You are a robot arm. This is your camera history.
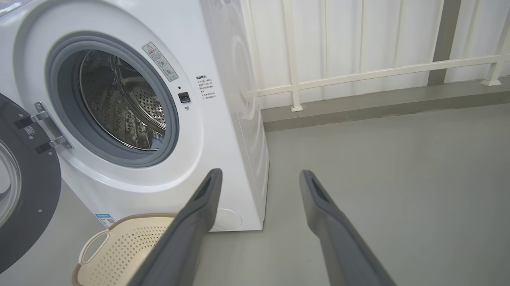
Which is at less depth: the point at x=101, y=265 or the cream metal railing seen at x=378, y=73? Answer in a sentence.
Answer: Between the point at x=101, y=265 and the cream metal railing seen at x=378, y=73, the one that comes first in depth is the point at x=101, y=265.
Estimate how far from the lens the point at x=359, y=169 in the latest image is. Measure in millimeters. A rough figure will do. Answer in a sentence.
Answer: Measured from the camera, the point at x=359, y=169 in the latest image is 751 millimetres away.
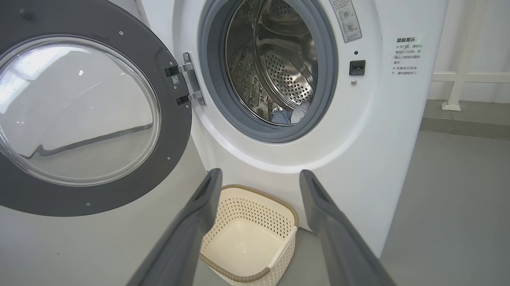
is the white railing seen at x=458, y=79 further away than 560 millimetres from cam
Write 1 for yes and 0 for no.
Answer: 1
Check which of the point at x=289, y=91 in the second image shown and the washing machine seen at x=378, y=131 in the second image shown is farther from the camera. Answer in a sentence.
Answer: Between the point at x=289, y=91 in the second image shown and the washing machine seen at x=378, y=131 in the second image shown, the object deeper in the scene is the point at x=289, y=91 in the second image shown.
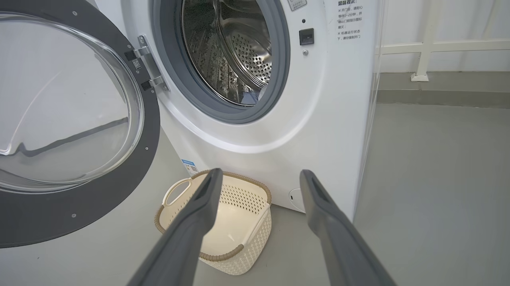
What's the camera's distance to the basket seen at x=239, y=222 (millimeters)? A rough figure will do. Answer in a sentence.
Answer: Along the camera's viewing axis, the basket seen at x=239, y=222 is 565 millimetres out.
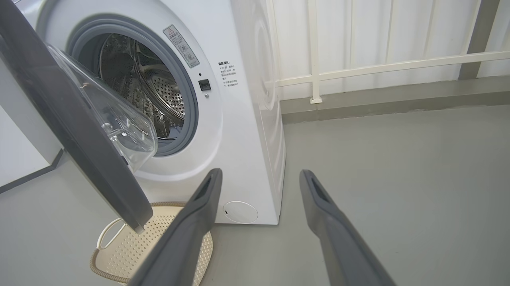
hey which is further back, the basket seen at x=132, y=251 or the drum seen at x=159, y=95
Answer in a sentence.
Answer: Checking the basket seen at x=132, y=251 against the drum seen at x=159, y=95, the farther from the camera turns out to be the drum.
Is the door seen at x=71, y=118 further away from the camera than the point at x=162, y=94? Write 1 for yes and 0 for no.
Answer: 0
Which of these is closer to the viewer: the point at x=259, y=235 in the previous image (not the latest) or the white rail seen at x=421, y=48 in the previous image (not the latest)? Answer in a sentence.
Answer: Of the point at x=259, y=235 in the previous image (not the latest) and the white rail seen at x=421, y=48 in the previous image (not the latest), the lower depth value goes to the point at x=259, y=235 in the previous image (not the latest).
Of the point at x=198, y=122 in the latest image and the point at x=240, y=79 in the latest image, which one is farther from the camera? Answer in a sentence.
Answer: Between the point at x=240, y=79 in the latest image and the point at x=198, y=122 in the latest image, the more distant from the lens is the point at x=198, y=122 in the latest image.
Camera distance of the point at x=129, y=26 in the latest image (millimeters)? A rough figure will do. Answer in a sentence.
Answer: The depth of the point at x=129, y=26 in the latest image is 353 millimetres.
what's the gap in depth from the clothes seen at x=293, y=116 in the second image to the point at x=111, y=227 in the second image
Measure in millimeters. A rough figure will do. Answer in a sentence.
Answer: Seen from the camera, the point at x=111, y=227 in the second image lies further off than the clothes seen at x=293, y=116 in the second image by about 180 millimetres.
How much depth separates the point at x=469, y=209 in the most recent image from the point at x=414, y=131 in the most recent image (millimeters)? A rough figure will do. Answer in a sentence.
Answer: Along the depth axis, the point at x=414, y=131 in the most recent image lies beyond the point at x=469, y=209 in the most recent image by 368 millimetres.
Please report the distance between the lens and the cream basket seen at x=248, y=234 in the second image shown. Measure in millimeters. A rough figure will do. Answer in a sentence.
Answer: Relative to the camera, the cream basket seen at x=248, y=234 in the second image shown sits at a depth of 585 millimetres.
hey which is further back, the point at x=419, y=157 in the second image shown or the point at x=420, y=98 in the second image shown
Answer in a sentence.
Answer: Of the point at x=419, y=157 in the second image shown and the point at x=420, y=98 in the second image shown, the one farther from the camera is the point at x=419, y=157 in the second image shown.
